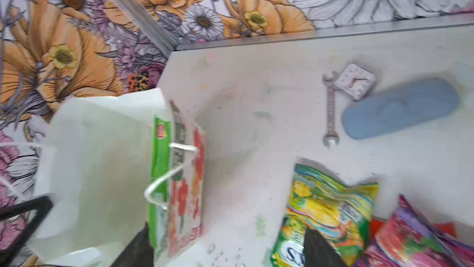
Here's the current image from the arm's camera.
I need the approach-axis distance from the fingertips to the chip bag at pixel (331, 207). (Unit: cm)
19.8 centimeters

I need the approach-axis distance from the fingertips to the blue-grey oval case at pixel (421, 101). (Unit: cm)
27.0 centimeters

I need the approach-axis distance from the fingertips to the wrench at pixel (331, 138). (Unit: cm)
30.9 centimeters

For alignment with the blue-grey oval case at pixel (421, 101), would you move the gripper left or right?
Right

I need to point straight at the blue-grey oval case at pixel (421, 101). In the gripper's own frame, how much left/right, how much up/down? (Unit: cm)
29.9 centimeters right, then 7.9 centimeters down

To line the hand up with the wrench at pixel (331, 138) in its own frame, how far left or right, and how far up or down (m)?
0.192 meters right, then 0.167 meters down

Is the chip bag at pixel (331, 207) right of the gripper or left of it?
Right

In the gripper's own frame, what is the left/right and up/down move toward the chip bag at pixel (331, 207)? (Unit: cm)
15.6 centimeters right, then 20.4 centimeters down

